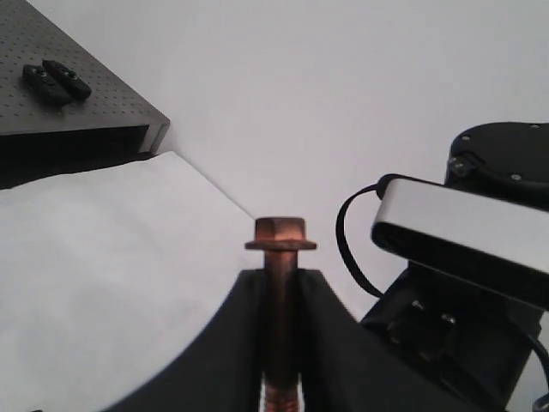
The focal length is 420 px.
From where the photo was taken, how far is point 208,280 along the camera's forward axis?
0.664m

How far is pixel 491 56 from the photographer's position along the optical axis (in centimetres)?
64.0

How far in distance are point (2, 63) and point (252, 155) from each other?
459mm

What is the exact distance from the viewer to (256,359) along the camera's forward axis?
87mm

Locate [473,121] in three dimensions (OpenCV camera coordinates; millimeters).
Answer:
(311, -104, 672)

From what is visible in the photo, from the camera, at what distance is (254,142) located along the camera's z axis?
845mm

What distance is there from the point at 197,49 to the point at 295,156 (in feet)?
0.956

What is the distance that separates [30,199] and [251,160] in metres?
0.400

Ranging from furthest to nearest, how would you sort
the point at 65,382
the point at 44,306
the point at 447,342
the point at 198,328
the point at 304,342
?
the point at 198,328 → the point at 44,306 → the point at 65,382 → the point at 447,342 → the point at 304,342

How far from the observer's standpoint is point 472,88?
66.1cm

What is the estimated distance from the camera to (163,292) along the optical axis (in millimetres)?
593

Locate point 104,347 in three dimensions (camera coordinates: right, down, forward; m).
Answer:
(-0.192, 0.179, 0.481)

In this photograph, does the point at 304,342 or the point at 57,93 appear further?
the point at 57,93

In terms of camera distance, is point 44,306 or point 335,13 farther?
point 335,13

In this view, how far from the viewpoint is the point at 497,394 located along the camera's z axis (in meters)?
0.170

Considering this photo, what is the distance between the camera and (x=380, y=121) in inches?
28.80

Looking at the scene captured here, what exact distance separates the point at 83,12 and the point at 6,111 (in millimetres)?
425

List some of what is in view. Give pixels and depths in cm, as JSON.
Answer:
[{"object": "copper-coloured flange bolt", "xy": [280, 244], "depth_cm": 10.9}]
